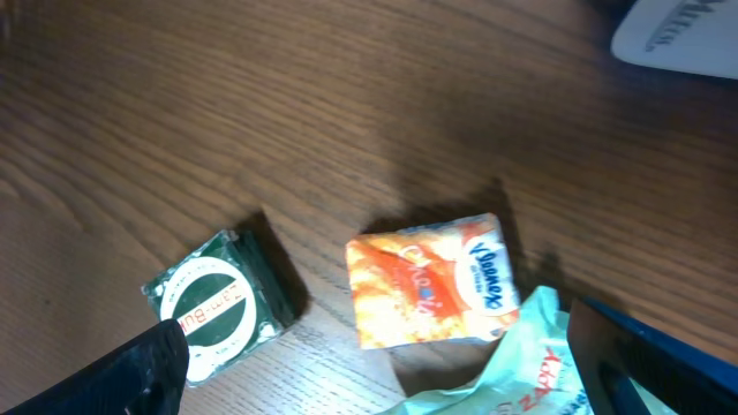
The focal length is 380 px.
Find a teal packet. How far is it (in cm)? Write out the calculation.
Pixel: (219, 293)
Opposite edges: (190, 255), (246, 356)
Size in the image = √((246 − 190)² + (356 − 255)²) = 115 px
True size ≈ 6.1 cm
Distance from the camera = focal length × true size / size in the image = 380 × 6.1 / 115 = 20.2 cm
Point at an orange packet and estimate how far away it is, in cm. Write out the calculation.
Pixel: (434, 292)
Opposite edges: (353, 300), (511, 273)
Size in the image = √((511 − 353)² + (300 − 273)²) = 160 px
True size ≈ 7.1 cm
Distance from the camera = focal length × true size / size in the image = 380 × 7.1 / 160 = 16.9 cm
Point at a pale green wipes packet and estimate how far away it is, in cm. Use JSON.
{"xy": [528, 382], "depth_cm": 16.1}
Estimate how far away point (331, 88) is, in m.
0.214
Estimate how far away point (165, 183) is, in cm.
23.4
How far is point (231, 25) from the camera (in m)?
0.231
